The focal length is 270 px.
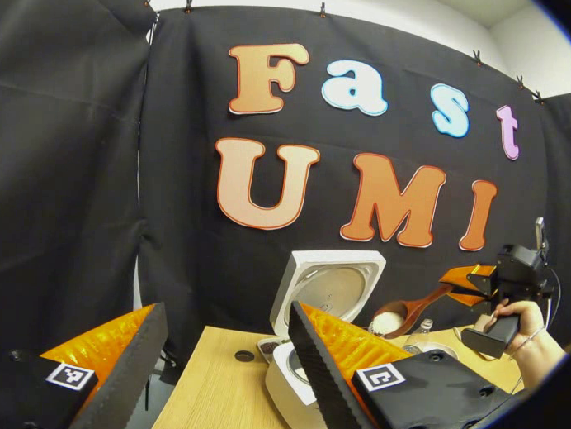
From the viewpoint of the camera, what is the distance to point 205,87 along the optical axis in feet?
2.619

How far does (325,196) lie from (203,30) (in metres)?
0.847

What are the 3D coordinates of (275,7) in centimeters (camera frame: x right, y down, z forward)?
(2.5, -92.1, 74.9)

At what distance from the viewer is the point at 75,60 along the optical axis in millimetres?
385

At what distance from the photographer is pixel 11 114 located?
0.829 ft

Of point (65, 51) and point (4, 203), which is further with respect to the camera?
point (65, 51)

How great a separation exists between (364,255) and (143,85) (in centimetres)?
94.7

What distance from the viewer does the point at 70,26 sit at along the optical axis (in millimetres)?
309

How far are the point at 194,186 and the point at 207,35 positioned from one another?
2.228 ft

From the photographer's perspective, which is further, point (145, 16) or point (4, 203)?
point (145, 16)

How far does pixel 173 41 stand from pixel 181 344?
1449mm

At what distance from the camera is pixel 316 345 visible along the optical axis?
106 millimetres

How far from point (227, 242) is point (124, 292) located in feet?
1.388

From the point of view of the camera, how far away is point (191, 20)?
0.747m

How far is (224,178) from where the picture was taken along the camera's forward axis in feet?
2.733

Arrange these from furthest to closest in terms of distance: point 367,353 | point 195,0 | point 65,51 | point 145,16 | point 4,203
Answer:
1. point 195,0
2. point 145,16
3. point 65,51
4. point 4,203
5. point 367,353

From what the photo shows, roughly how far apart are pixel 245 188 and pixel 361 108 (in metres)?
0.498

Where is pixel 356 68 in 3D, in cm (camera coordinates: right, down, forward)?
(28.4, -57.2, 78.8)

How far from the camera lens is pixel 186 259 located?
918mm

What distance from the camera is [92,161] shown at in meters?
0.549

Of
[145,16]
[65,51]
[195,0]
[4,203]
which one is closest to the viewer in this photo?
[4,203]

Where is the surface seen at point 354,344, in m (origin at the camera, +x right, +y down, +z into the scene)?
(0.034, 0.065, 0.103)

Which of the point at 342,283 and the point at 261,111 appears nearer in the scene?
the point at 342,283
